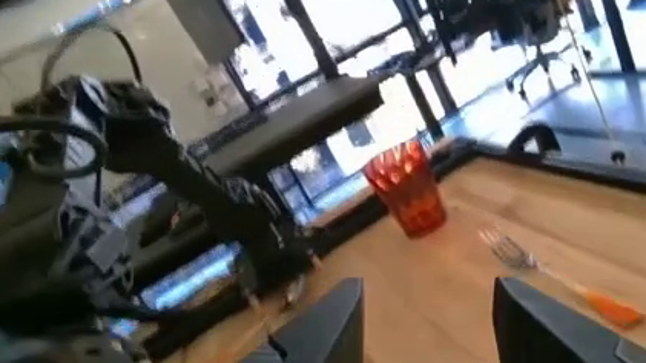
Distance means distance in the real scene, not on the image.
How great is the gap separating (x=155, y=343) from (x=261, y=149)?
46.7 cm

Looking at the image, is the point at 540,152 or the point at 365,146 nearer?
the point at 540,152

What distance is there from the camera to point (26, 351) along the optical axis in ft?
0.641

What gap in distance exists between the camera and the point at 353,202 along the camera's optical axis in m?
0.860

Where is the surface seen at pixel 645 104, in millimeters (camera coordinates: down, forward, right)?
(-443, 2659, 1834)

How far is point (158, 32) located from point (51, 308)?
311.4cm

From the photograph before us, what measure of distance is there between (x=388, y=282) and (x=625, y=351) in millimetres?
544

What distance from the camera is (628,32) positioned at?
12.066 ft

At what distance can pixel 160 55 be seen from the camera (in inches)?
123.14

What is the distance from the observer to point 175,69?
10.378 ft

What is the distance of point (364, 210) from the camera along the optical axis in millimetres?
811

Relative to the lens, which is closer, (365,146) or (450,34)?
(450,34)

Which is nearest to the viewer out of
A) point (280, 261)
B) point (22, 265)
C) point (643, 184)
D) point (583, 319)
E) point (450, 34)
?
point (583, 319)

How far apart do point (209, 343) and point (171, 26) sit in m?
2.749

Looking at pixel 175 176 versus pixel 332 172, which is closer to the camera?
pixel 175 176

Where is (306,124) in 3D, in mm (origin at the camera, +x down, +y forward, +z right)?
(-120, 1096, -31)

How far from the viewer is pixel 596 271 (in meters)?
0.421

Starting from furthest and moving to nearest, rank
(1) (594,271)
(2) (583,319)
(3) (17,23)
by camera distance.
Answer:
(3) (17,23)
(1) (594,271)
(2) (583,319)

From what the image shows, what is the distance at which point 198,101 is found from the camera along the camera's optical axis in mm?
3230

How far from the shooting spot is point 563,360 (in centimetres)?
6.8

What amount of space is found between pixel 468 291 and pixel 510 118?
3.217m

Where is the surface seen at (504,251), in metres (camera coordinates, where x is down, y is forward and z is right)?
(0.077, 0.526, 0.199)

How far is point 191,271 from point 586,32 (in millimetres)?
3627
